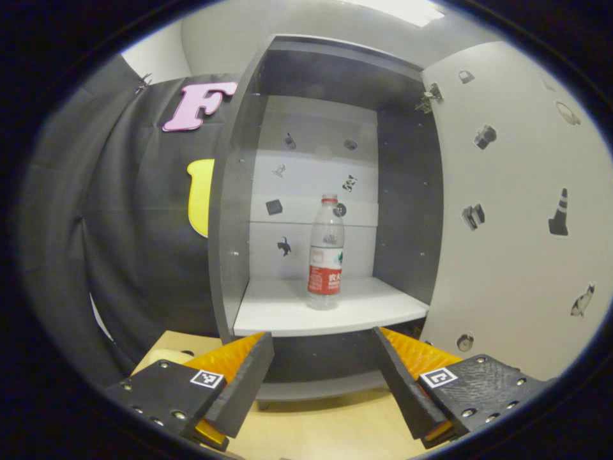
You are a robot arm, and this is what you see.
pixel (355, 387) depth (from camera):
0.307 meters
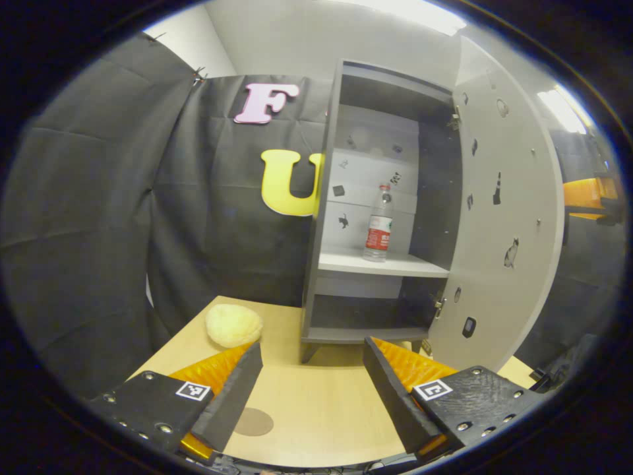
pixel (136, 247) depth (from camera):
0.632 meters
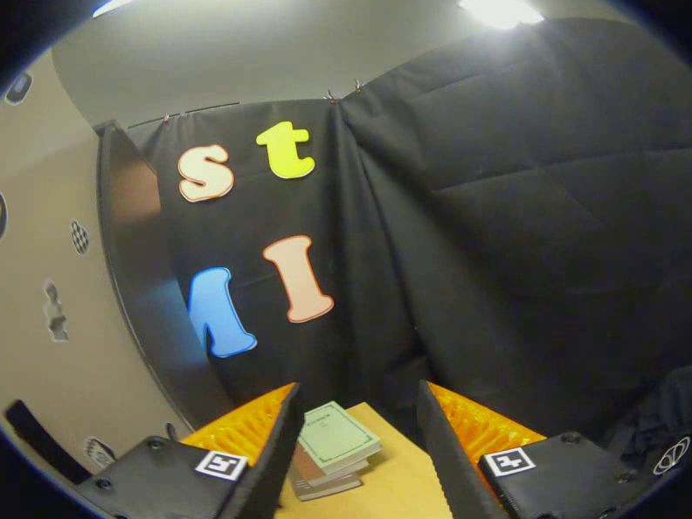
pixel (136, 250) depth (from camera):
0.370 meters
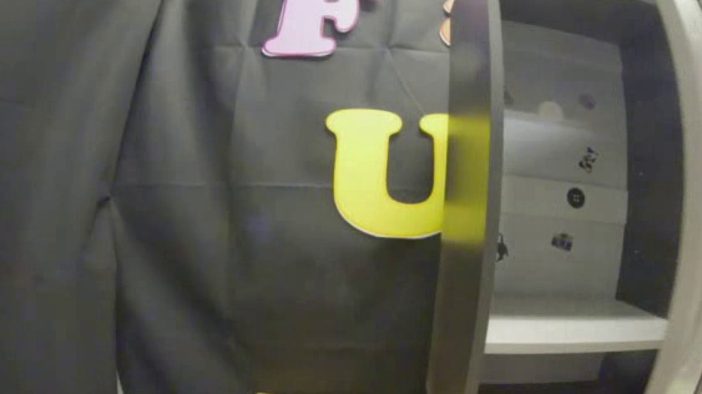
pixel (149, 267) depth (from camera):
0.818 meters
